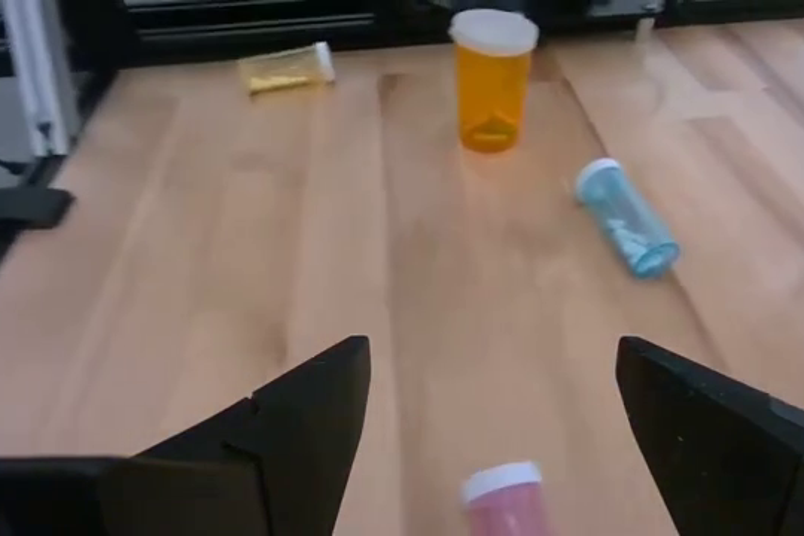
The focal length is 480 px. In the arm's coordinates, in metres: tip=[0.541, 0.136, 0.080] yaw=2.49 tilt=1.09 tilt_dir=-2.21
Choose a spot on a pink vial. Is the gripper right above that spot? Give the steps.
Pink vial: at (502, 490)
Going straight down, the gripper lands at: (493, 456)
Gap right in the picture ≈ 0.003 m
Gap up in the picture ≈ -0.010 m
Picture right, in the arm's axes = (cos(yaw), sin(yaw)) = (cos(2.49), sin(2.49)) = (-0.795, 0.606)
Picture up, in the arm's axes = (-sin(yaw), cos(yaw)) = (-0.606, -0.795)
Move = gap right · picture right + gap up · picture up = 0.003 · (-0.795, 0.606) + (-0.010) · (-0.606, -0.795) = (0.004, 0.010) m
Target = tip + move = (0.541, 0.136) + (0.004, 0.010) = (0.545, 0.146) m
Length of the move = √(0.004² + 0.010²) = 0.011 m
Lined up (within 0.02 m)? 0.011 < 0.02, so yes
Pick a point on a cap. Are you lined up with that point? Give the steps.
Cap: at (495, 32)
Going straight down, the gripper lands at: (493, 456)
Gap right in the picture ≈ 0.011 m
Gap up in the picture ≈ 0.208 m
Picture right, in the arm's axes = (cos(yaw), sin(yaw)) = (cos(2.49), sin(2.49)) = (-0.795, 0.606)
Picture up, in the arm's axes = (-sin(yaw), cos(yaw)) = (-0.606, -0.795)
Move = gap right · picture right + gap up · picture up = 0.011 · (-0.795, 0.606) + 0.208 · (-0.606, -0.795) = (-0.135, -0.159) m
Target = tip + move = (0.541, 0.136) + (-0.135, -0.159) = (0.406, -0.023) m
Length of the move = √((-0.135)² + (-0.159)²) = 0.209 m
Lined up (within 0.02 m)? 0.209 ≥ 0.02, so no
